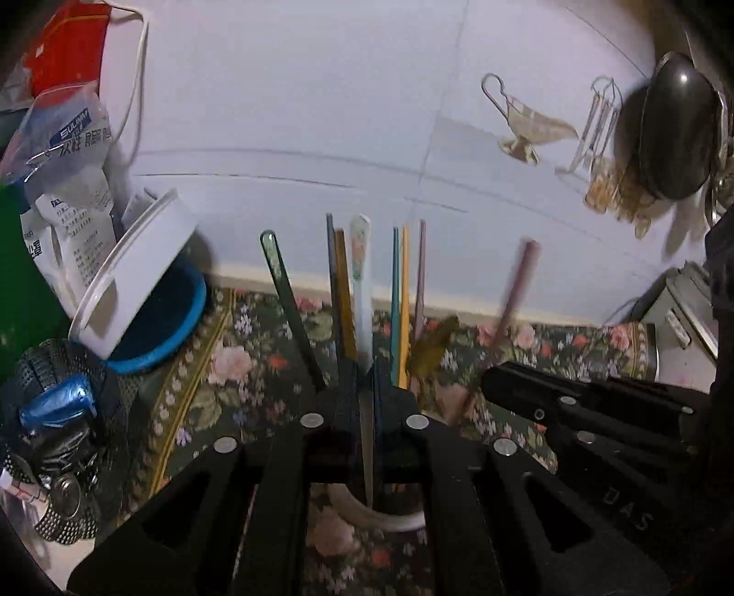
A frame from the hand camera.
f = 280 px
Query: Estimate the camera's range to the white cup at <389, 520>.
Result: About 5.0 inches.
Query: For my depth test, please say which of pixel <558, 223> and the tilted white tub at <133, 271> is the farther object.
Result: Farther: pixel <558, 223>
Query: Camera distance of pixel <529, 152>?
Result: About 9.4 inches.
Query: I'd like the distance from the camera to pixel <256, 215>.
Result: About 11.7 inches.
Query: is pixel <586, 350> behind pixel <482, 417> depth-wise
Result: yes
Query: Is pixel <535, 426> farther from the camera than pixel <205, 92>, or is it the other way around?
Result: Probably pixel <535, 426>.
